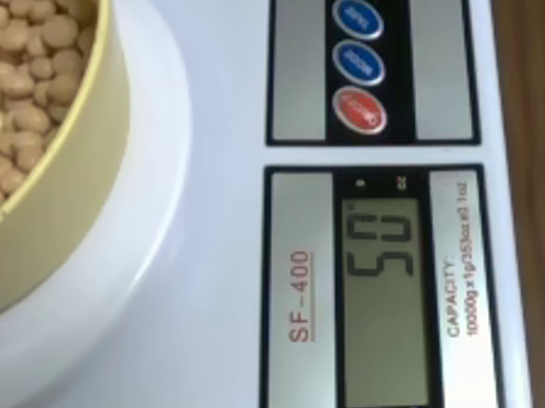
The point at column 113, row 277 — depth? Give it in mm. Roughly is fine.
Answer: 186
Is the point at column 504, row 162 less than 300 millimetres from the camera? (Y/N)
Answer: Y
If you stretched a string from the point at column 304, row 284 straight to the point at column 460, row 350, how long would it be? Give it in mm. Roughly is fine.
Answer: 40
